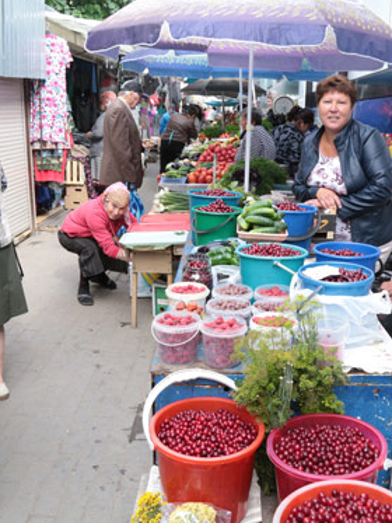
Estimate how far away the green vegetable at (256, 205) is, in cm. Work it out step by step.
Edge pixels: (244, 206), (272, 202)
Real size ≈ 19.4 cm
Size in the image = √((272 - 244)² + (206 - 202)²) = 28 px
Focal length ≈ 540 px
Depth = focal length · real size / size in the image = 540 · 19.4 / 28 = 374.1 cm
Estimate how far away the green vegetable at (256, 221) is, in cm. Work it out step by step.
Edge pixels: (238, 222), (275, 222)
Real size ≈ 24.3 cm
Size in the image = 275 - 238 = 37 px
Depth = focal length · real size / size in the image = 540 · 24.3 / 37 = 354.6 cm
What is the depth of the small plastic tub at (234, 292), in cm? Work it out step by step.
Edge pixels: (211, 291), (253, 295)
Real size ≈ 21.0 cm
Size in the image = √((253 - 211)² + (295 - 291)²) = 42 px
Depth = focal length · real size / size in the image = 540 · 21.0 / 42 = 270.0 cm
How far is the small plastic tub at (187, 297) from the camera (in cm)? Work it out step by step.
Edge pixels: (165, 293), (210, 293)
Real size ≈ 22.9 cm
Size in the image = 210 - 165 = 45 px
Depth = focal length · real size / size in the image = 540 · 22.9 / 45 = 274.8 cm
